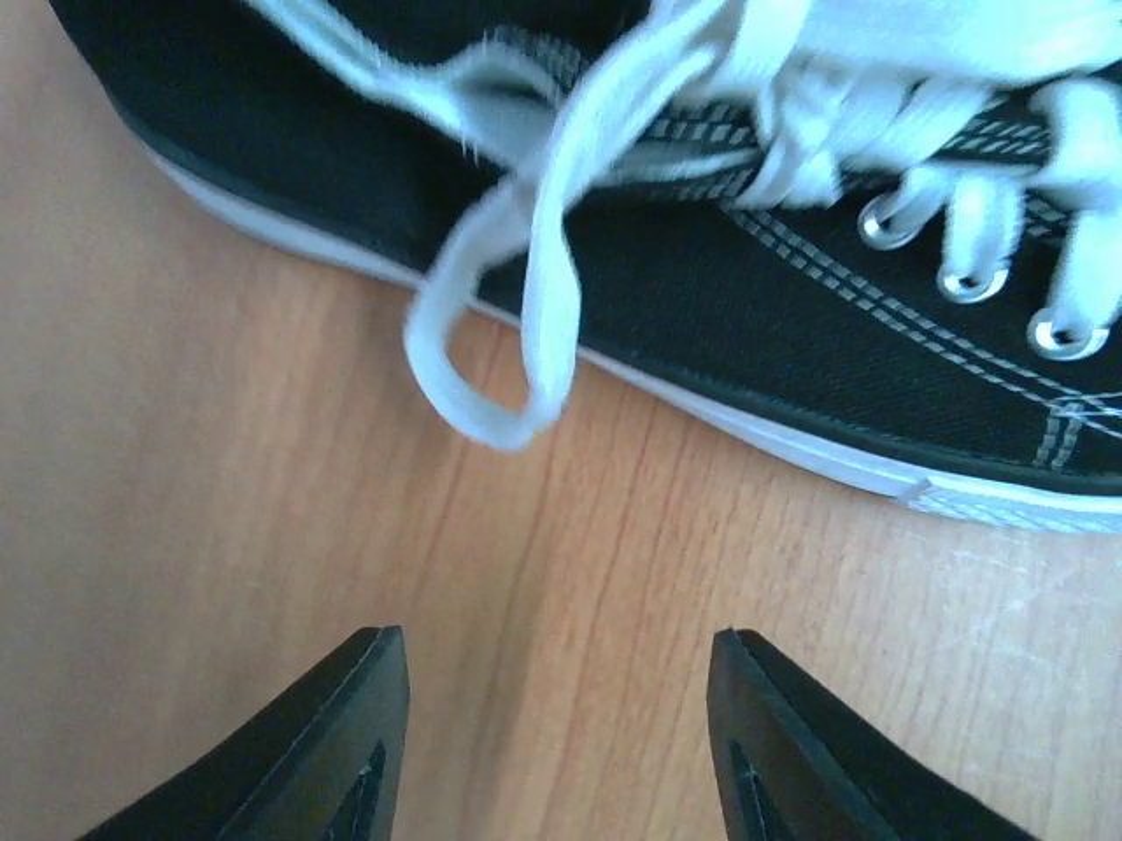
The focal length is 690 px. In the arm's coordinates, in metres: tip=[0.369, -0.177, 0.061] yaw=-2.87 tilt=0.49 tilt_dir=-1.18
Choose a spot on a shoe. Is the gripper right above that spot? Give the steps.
Shoe: pixel (831, 228)
Going straight down, the gripper lands at: (574, 600)
Offset right in the picture: about 0.045 m
Offset up in the picture: about 0.068 m
Picture right, in the arm's axes = (cos(yaw), sin(yaw)) = (cos(-2.87), sin(-2.87)) = (-0.963, -0.268)
Picture up, in the arm's axes = (-sin(yaw), cos(yaw)) = (0.268, -0.963)
Move = offset right * picture right + offset up * picture up = 0.045 * (-0.963, -0.268) + 0.068 * (0.268, -0.963) = (-0.025, -0.078) m
Goal = tip + move = (0.369, -0.177) + (-0.025, -0.078) = (0.344, -0.255) m
Length of the move = sqrt((-0.025)^2 + (-0.078)^2) = 0.082 m
Lined up (within 0.02 m)? 0.082 >= 0.02, so no
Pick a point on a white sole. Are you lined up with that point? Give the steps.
White sole: pixel (965, 498)
Going straight down, the gripper lands at: (574, 600)
Offset right in the picture: about 0.069 m
Offset up in the picture: about 0.022 m
Picture right, in the arm's axes = (cos(yaw), sin(yaw)) = (cos(-2.87), sin(-2.87)) = (-0.963, -0.268)
Picture up, in the arm's axes = (-sin(yaw), cos(yaw)) = (0.268, -0.963)
Move = offset right * picture right + offset up * picture up = 0.069 * (-0.963, -0.268) + 0.022 * (0.268, -0.963) = (-0.061, -0.040) m
Goal = tip + move = (0.369, -0.177) + (-0.061, -0.040) = (0.308, -0.217) m
Length of the move = sqrt((-0.061)^2 + (-0.040)^2) = 0.073 m
Lined up (within 0.02 m)? 0.073 >= 0.02, so no
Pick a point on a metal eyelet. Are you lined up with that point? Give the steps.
Metal eyelet: pixel (1054, 346)
Going straight down, the gripper lands at: (574, 600)
Offset right in the picture: about 0.079 m
Offset up in the picture: about 0.048 m
Picture right, in the arm's axes = (cos(yaw), sin(yaw)) = (cos(-2.87), sin(-2.87)) = (-0.963, -0.268)
Picture up, in the arm's axes = (-sin(yaw), cos(yaw)) = (0.268, -0.963)
Move = offset right * picture right + offset up * picture up = 0.079 * (-0.963, -0.268) + 0.048 * (0.268, -0.963) = (-0.063, -0.067) m
Goal = tip + move = (0.369, -0.177) + (-0.063, -0.067) = (0.306, -0.244) m
Length of the move = sqrt((-0.063)^2 + (-0.067)^2) = 0.092 m
Lined up (within 0.02 m)? 0.092 >= 0.02, so no
